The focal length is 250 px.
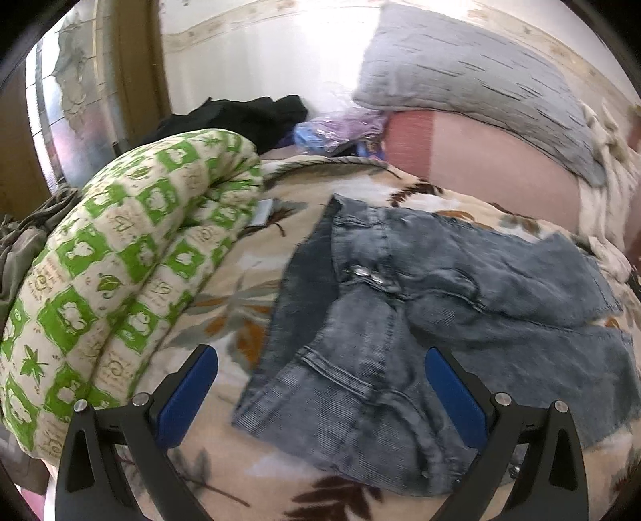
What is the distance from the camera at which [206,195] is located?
29.5 cm

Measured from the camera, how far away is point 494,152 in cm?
37.1

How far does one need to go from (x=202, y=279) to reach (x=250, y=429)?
0.18 metres

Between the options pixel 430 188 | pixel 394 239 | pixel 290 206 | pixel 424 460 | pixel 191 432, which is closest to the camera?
pixel 424 460

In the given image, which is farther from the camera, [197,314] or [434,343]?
[197,314]

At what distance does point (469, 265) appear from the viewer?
0.22 metres

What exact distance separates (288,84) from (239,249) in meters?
0.68

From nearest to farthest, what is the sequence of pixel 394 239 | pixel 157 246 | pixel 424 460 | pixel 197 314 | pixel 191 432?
pixel 424 460
pixel 191 432
pixel 157 246
pixel 197 314
pixel 394 239

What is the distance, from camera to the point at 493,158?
1.234ft

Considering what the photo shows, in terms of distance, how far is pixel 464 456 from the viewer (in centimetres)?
12.3

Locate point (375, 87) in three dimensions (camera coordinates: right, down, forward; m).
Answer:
(0.115, -0.385, 0.386)

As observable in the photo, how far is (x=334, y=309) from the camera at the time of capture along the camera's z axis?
0.744ft

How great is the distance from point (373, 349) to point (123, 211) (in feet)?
0.80

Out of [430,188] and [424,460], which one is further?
[430,188]

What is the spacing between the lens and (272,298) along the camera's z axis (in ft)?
0.85

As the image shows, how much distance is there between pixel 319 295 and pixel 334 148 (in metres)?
0.38

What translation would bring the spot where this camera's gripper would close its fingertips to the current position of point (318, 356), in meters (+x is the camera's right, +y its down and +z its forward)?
(-0.001, 0.025, 0.047)

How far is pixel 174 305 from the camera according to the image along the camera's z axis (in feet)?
0.73

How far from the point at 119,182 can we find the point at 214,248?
0.15 meters

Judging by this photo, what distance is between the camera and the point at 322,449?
5.14 inches

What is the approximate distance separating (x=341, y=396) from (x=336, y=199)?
280 millimetres

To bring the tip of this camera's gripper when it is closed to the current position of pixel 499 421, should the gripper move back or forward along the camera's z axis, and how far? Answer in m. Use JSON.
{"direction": "back", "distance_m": 0.078}

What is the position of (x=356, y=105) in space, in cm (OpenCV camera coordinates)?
(8.4, -39.3, 46.2)

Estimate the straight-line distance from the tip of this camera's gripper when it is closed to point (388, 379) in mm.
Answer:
76

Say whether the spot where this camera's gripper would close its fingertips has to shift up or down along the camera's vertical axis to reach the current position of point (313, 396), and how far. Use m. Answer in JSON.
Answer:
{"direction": "down", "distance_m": 0.048}

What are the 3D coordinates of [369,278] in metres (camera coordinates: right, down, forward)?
(0.049, 0.002, 0.241)
